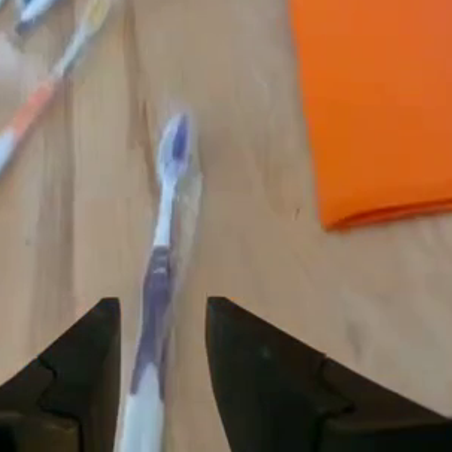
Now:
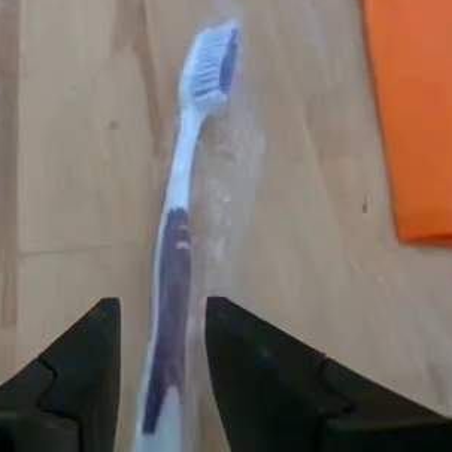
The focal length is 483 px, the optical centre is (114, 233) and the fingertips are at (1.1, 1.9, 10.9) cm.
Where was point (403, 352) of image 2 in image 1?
[327, 317]
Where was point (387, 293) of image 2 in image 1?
[315, 272]
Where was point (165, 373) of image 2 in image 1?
[147, 351]
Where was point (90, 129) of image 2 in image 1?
[114, 208]
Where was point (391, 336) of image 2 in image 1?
[318, 306]
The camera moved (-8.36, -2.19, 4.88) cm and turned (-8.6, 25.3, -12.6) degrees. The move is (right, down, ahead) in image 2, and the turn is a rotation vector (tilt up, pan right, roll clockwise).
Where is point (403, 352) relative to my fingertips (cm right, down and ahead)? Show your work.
Same point in image 1: (327, 317)
Lens distortion: small
Corrected for the turn = (327, 317) rotated by (8.6, -25.3, 12.6) degrees = (88, 257)
Disparity in x = 88 - 403 = -315 px
Pixels from centre = 88 - 114 = -26 px
Depth = (focal length · move right - pixels from centre · move ahead) / disparity = (483 · (-8.36) - (-26) · 4.88) / (-315) = (-4037.88 - (-126.88)) / (-315) = -3911 / (-315) = 12.4 cm
Right of the camera = (x - centre x) · depth / focal length = (403 - 114) · 12.4 / 483 = 7.4 cm
Down from the camera = (y - centre y) · depth / focal length = (352 - 233) · 12.4 / 483 = 3.1 cm
Offset = (right, down, depth) - fingertips = (7.4, 3.1, 12.4) - (1.1, 1.9, 10.9) = (6.3, 1.2, 1.5) cm
Between the fingers? no
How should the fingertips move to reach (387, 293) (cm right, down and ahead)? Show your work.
Same point in image 1: (315, 272)
Lens distortion: small
Corrected for the turn = (315, 272) rotated by (8.6, -25.3, 12.6) degrees = (88, 216)
Disparity in x = 88 - 387 = -299 px
Pixels from centre = 88 - 114 = -26 px
Depth = (focal length · move right - pixels from centre · move ahead) / disparity = (483 · (-8.36) - (-26) · 4.88) / (-299) = (-4037.88 - (-126.88)) / (-299) = -3911 / (-299) = 13.1 cm
Right of the camera = (x - centre x) · depth / focal length = (387 - 114) · 13.1 / 483 = 7.4 cm
Down from the camera = (y - centre y) · depth / focal length = (293 - 233) · 13.1 / 483 = 1.6 cm
Offset = (right, down, depth) - fingertips = (7.4, 1.6, 13.1) - (1.1, 1.9, 10.9) = (6.3, -0.3, 2.2) cm
Between the fingers? no
